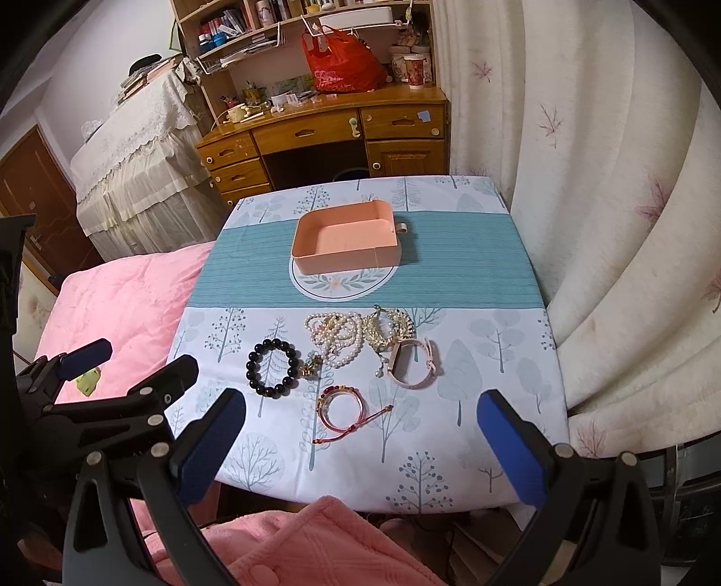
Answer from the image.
[INFO] estimated depth of the spot at pixel (475, 469) (cm): 27.0
[INFO] direct distance the spot at pixel (475, 469)–the spot at pixel (298, 486) (cm): 22.0
[INFO] larger camera distance the spot at pixel (317, 205) or the spot at pixel (407, 485): spot at pixel (317, 205)
[INFO] depth to the spot at pixel (422, 323) (cm): 38.8
[INFO] estimated depth of the spot at pixel (401, 366) (cm): 35.9
[INFO] the spot at pixel (358, 337) camera range (cm): 38.7
[INFO] sensor-to-spot at pixel (298, 486) distance (cm): 29.1
[INFO] real distance the spot at pixel (407, 485) to the spot at pixel (317, 205) (cm): 55.8
